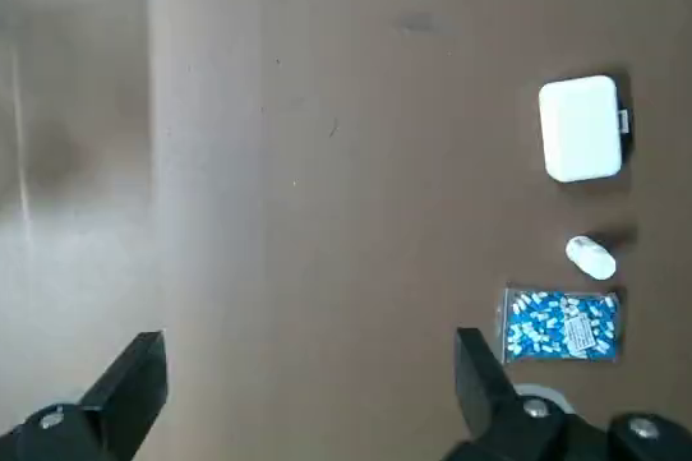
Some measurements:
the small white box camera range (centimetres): 51.7
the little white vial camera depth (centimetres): 52.6
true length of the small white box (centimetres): 10.5
